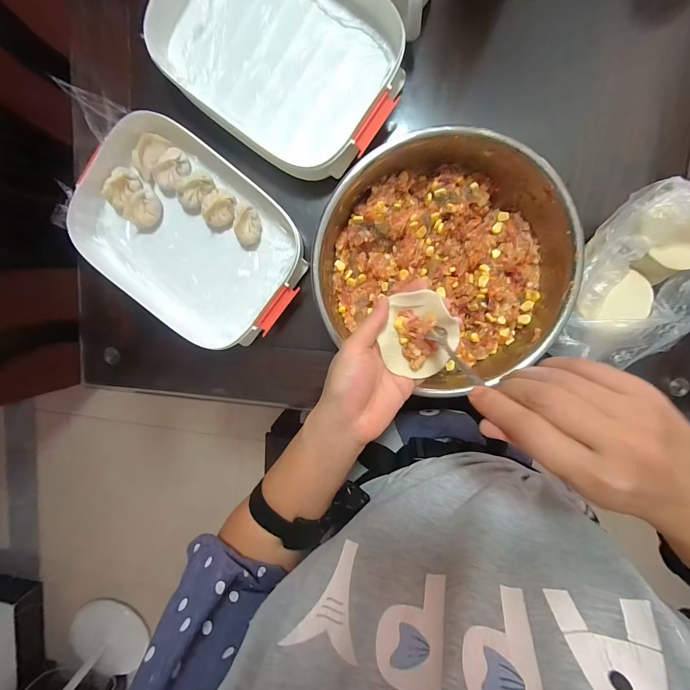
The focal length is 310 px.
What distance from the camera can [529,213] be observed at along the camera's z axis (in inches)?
14.00

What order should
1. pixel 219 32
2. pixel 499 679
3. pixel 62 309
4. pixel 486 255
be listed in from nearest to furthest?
pixel 499 679 → pixel 486 255 → pixel 219 32 → pixel 62 309

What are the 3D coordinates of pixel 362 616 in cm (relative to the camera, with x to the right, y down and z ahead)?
(1.1, 16.8, 19.5)

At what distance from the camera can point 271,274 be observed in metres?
0.437

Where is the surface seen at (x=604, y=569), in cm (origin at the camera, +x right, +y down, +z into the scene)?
(16.9, 14.7, 20.6)

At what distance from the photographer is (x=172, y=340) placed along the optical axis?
516mm

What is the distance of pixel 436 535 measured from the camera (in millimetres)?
258

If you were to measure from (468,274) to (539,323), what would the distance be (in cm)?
9.7

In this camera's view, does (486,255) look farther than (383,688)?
Yes

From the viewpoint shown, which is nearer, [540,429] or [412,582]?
[540,429]

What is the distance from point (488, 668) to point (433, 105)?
1.824 ft

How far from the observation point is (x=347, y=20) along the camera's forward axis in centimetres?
39.7

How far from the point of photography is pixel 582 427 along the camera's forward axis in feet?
0.538

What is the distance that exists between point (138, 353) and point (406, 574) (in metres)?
0.493

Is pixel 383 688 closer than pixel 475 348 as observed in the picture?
Yes

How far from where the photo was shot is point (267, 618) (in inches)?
8.82

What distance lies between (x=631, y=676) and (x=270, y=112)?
0.591 m

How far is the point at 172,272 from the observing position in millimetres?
458

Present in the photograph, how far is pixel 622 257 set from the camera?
1.094ft

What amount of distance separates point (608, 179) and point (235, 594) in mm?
614

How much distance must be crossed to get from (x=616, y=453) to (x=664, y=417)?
0.121 ft

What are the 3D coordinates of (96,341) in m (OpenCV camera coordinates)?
(-0.387, -0.006, 0.489)

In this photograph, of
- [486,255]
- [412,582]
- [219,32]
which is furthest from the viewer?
[219,32]
